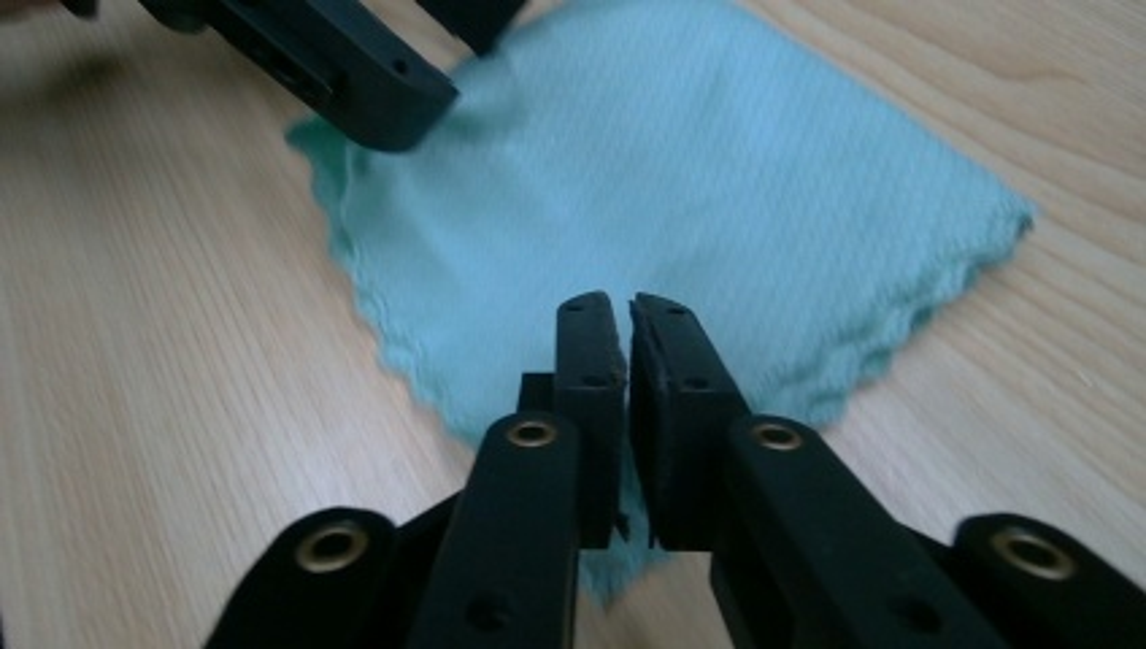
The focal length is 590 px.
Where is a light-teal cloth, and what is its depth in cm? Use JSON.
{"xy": [658, 158], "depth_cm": 14.7}
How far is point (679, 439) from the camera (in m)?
0.072
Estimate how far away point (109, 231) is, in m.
0.157
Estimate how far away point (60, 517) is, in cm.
12.1
